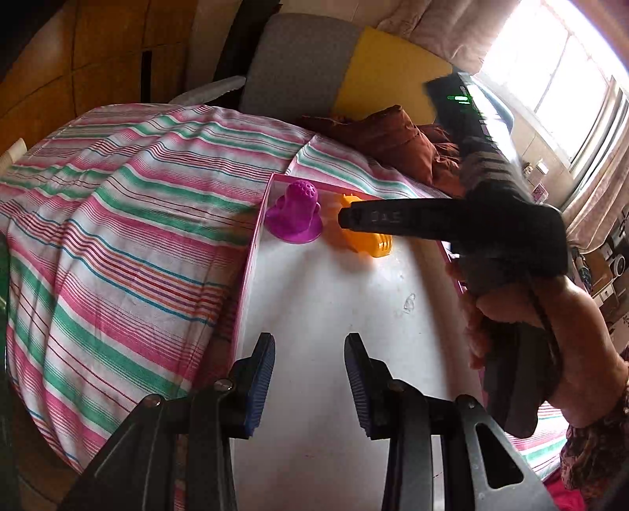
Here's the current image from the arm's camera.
nearer the camera? the surface at column 144, row 263 or the surface at column 385, row 125 the surface at column 144, row 263
Looking at this photo, what's the depth of the surface at column 167, row 92? No need to be exact. Say it as you would aloud. seven hundred ninety-four millimetres
So is the surface at column 220, row 186 further from the camera than 580 millimetres, would you say? Yes or no? no
